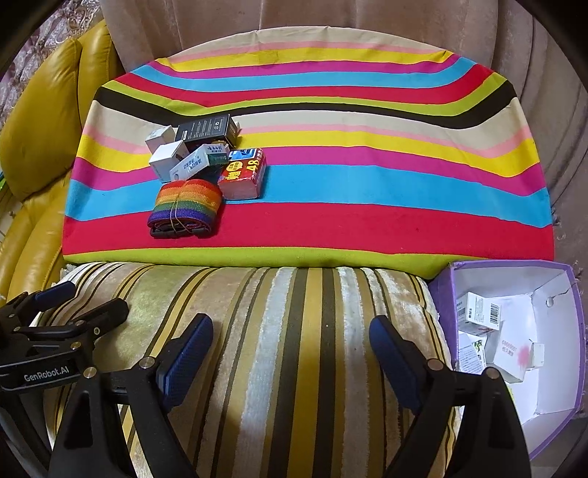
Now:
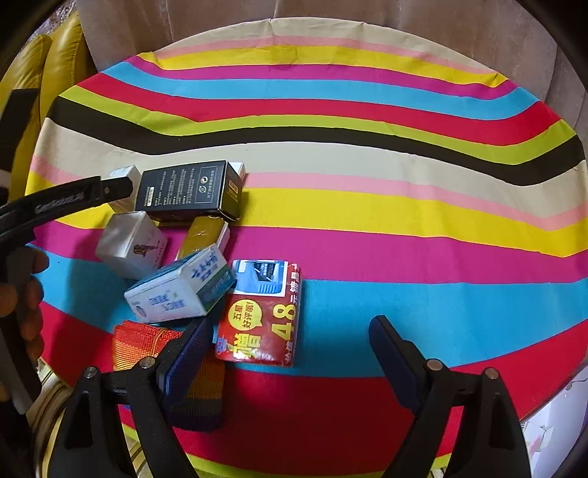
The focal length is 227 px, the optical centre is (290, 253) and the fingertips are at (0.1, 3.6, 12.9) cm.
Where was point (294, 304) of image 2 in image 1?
[258, 160]
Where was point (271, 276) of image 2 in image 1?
[248, 153]
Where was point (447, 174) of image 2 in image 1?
[380, 120]
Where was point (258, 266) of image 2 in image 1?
[242, 151]
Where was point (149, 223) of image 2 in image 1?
[184, 147]
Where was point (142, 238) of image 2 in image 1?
[180, 152]
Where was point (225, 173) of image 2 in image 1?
[228, 120]
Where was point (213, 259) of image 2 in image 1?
[221, 145]
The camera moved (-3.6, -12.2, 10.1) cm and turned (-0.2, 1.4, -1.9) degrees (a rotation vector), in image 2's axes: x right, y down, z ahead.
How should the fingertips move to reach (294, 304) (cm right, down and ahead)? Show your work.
In image 1: (258, 160)
Lens distortion: too large to triangulate
Estimated depth ≈ 11.4 cm
Right of the camera = (x − centre x) × depth ÷ focal length = (294 − 290) × 11.4 ÷ 227 = 0.2 cm
Down from the camera = (y − centre y) × depth ÷ focal length = (304 − 253) × 11.4 ÷ 227 = 2.6 cm
From the fingertips = (right, down, depth) − fingertips = (0.2, 2.6, 11.4) − (0.1, 3.6, 12.9) = (0.1, -1.0, -1.5) cm
Would closing now pinch that exact spot? maybe
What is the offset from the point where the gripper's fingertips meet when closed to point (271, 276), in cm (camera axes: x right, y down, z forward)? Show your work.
In image 1: (248, 153)
Lens distortion: too large to triangulate
Estimated depth ≈ 12.1 cm
Right of the camera = (x − centre x) × depth ÷ focal length = (271 − 290) × 12.1 ÷ 227 = -1.0 cm
Down from the camera = (y − centre y) × depth ÷ focal length = (276 − 253) × 12.1 ÷ 227 = 1.2 cm
From the fingertips = (right, down, depth) − fingertips = (-1.0, 1.2, 12.1) − (0.1, 3.6, 12.9) = (-1.1, -2.4, -0.8) cm
Would closing now pinch that exact spot? no
